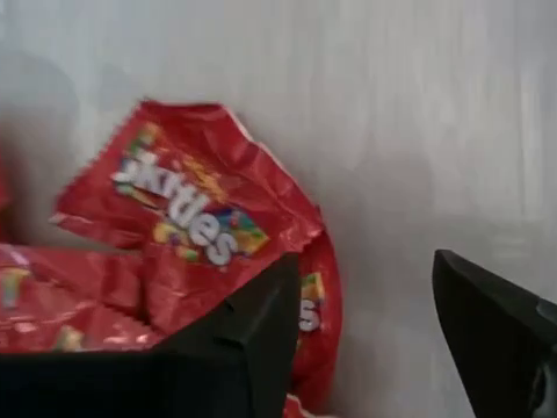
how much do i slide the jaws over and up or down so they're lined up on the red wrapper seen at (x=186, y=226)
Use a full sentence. For the TCP to aim directly at the red wrapper seen at (x=186, y=226), the required in-plane correction is 6.3 centimetres to the left and 0.4 centimetres up.
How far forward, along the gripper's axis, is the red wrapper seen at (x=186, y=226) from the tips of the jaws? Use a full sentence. The approach depth from the fingertips to the red wrapper seen at (x=186, y=226) is about 2.5 centimetres.
